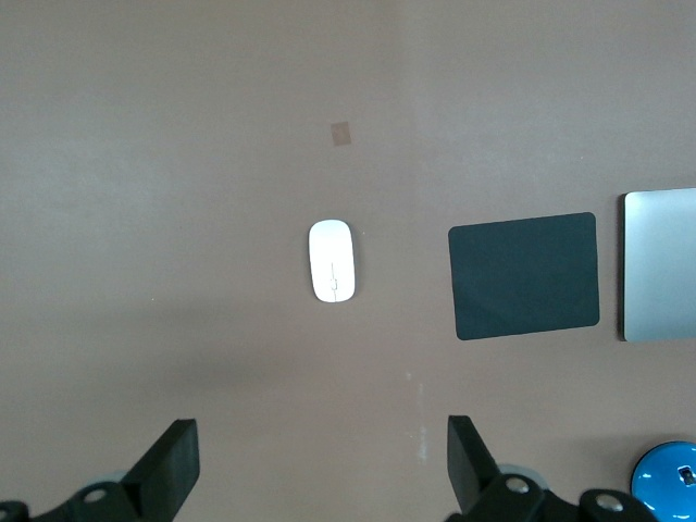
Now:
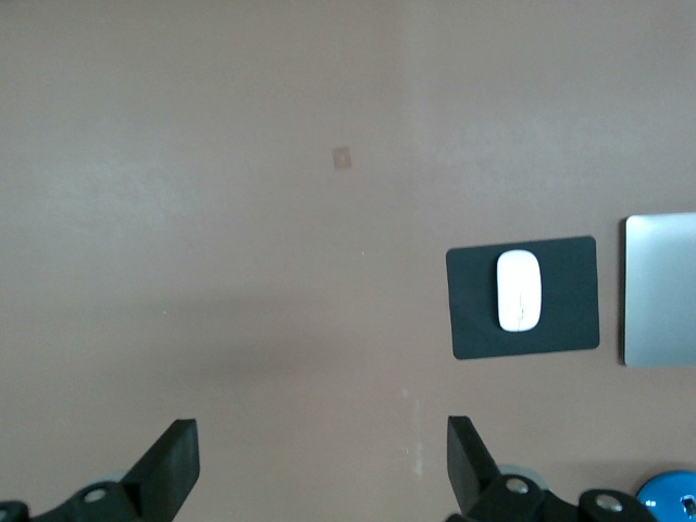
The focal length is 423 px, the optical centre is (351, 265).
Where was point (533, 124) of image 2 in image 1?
[534, 99]
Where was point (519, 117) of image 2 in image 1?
[520, 93]
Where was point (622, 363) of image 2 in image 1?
[622, 339]
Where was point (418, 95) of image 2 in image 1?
[418, 68]
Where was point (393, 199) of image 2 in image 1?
[394, 176]
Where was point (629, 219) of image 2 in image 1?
[627, 195]
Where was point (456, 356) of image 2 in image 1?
[459, 336]
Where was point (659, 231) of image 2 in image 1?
[656, 206]
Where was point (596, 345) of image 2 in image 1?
[596, 321]
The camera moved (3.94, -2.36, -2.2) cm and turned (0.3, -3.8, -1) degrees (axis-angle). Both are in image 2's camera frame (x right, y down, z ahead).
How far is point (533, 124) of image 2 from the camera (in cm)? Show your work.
In image 1: (534, 99)
Lens distortion: small
Without the rotation = (534, 99) rotated by (-0.3, 3.8, 1) degrees = (571, 100)
Shift in x = 571 - 533 = 38 px
Pixels from centre = 571 - 351 = 220 px
Depth = (focal length · move right - pixels from centre · move ahead) / shift = (423 · 3.94 - 220 · (-2.2)) / 38 = (1666.62 - (-484)) / 38 = 2150.62 / 38 = 56.6 cm
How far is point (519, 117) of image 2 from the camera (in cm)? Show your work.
In image 1: (520, 93)
Lens distortion: small
Without the rotation = (520, 93) rotated by (-0.3, 3.8, 1) degrees = (556, 94)
Shift in x = 556 - 519 = 37 px
Pixels from centre = 556 - 351 = 205 px
Depth = (focal length · move right - pixels from centre · move ahead) / shift = (423 · 3.94 - 205 · (-2.2)) / 37 = (1666.62 - (-451)) / 37 = 2117.62 / 37 = 57.2 cm
